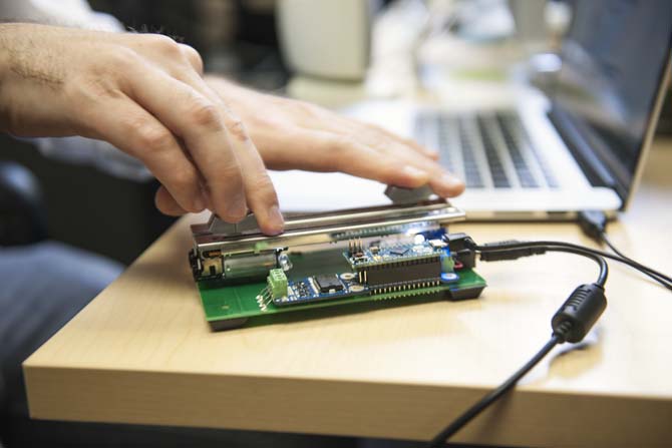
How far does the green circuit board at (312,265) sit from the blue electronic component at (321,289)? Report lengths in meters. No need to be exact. approximately 0.04 meters
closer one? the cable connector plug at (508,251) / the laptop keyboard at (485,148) the cable connector plug
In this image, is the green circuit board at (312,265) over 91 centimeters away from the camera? nope
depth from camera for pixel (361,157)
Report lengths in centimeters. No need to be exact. approximately 57 centimeters
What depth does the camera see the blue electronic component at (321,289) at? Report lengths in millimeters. approximately 489 millimeters
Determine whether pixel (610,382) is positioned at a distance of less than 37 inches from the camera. yep
